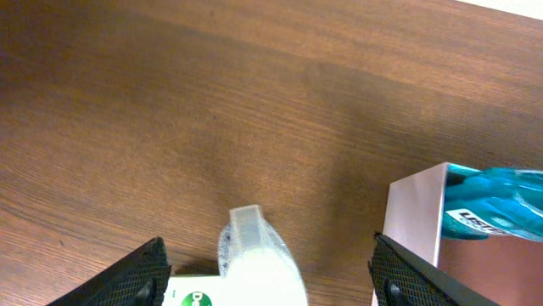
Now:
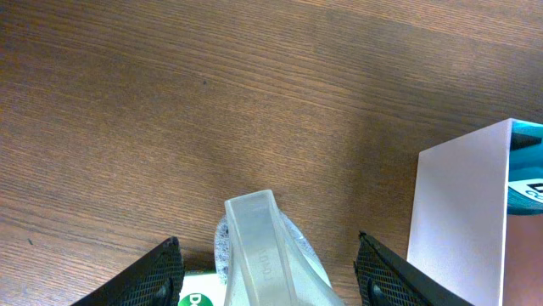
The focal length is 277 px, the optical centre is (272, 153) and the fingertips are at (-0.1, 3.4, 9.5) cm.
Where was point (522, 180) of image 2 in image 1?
[455, 210]
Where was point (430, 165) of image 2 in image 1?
[396, 195]
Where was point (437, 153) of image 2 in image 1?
[401, 185]
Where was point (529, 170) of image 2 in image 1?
[457, 202]
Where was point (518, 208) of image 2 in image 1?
[461, 233]
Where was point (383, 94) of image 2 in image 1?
[362, 134]
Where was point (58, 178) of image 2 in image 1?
[89, 191]
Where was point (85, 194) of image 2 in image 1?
[109, 205]
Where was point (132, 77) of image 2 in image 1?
[156, 110]
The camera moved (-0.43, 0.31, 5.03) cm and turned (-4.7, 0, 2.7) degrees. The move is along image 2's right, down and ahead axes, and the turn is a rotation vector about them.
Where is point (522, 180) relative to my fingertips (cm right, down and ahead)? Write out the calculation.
Match in image 1: (455, 210)
Lens distortion: small
Corrected for the turn = (455, 210) rotated by (4.7, 0, -2.7) degrees = (455, 178)
Disparity in x = 455 - 522 = -67 px
Pixels from centre = 455 - 272 = 183 px
Depth = (focal length * move right - pixels from centre * move ahead) / disparity = (277 * (-0.43) - 183 * 5.03) / (-67) = (-119.11 - 920.49) / (-67) = -1039.6 / (-67) = 15.5 cm
Right of the camera: about 14.2 cm
Down from the camera: about 1.5 cm
Offset = (right, down, depth) - fingertips = (14.2, 1.5, 15.5) - (-0.1, 3.4, 9.5) = (14.3, -1.9, 6.0) cm
If I closed now, would that point be between the fingertips? no
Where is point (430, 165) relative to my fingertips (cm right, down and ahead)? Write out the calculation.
Match in image 1: (396, 195)
Lens distortion: small
Corrected for the turn = (396, 195) rotated by (4.7, 0, -2.7) degrees = (396, 166)
Disparity in x = 396 - 430 = -34 px
Pixels from centre = 396 - 272 = 124 px
Depth = (focal length * move right - pixels from centre * move ahead) / disparity = (277 * (-0.43) - 124 * 5.03) / (-34) = (-119.11 - 623.72) / (-34) = -742.83 / (-34) = 21.8 cm
Right of the camera: about 12.6 cm
Down from the camera: about 0.9 cm
Offset = (right, down, depth) - fingertips = (12.6, 0.9, 21.8) - (-0.1, 3.4, 9.5) = (12.7, -2.5, 12.3) cm
If I closed now, would that point be between the fingertips? no
